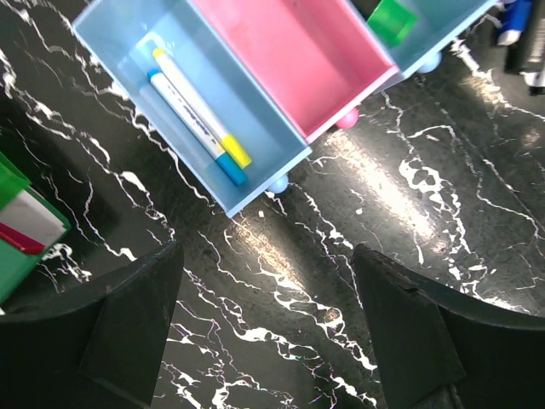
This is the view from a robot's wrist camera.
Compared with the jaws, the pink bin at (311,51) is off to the right.
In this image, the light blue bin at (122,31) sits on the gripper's left.
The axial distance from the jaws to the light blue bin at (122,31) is 7.5 inches.
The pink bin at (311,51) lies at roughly 11.1 inches from the camera.
